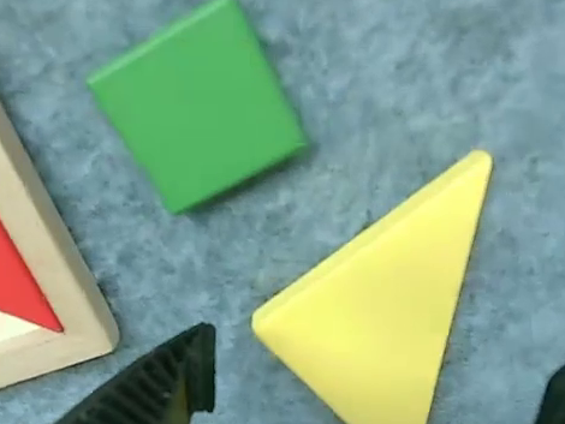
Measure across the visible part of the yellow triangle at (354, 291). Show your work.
Actual span ≈ 3.8 cm
Edges: (301, 278), (452, 317)
Span in the image = √((452 - 301)² + (317 - 278)²) = 156 px
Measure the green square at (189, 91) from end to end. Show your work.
Actual span ≈ 3.4 cm
Edges: (158, 34), (238, 181)
Span in the image = √((238 - 158)² + (181 - 34)²) = 167 px
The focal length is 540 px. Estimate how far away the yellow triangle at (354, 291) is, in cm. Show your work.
Distance from the camera = focal length · actual span / span in the image = 540 · 3.8 / 156 = 13.2 cm
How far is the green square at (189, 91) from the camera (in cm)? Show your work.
Distance from the camera = focal length · actual span / span in the image = 540 · 3.4 / 167 = 11.0 cm
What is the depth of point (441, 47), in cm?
11.8
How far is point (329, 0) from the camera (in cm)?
11.4
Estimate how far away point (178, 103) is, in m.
0.113
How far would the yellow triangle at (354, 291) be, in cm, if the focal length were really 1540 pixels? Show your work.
Distance from the camera = focal length · actual span / span in the image = 1540 · 3.8 / 156 = 37.5 cm
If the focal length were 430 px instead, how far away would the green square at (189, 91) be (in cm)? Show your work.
Distance from the camera = focal length · actual span / span in the image = 430 · 3.4 / 167 = 8.8 cm
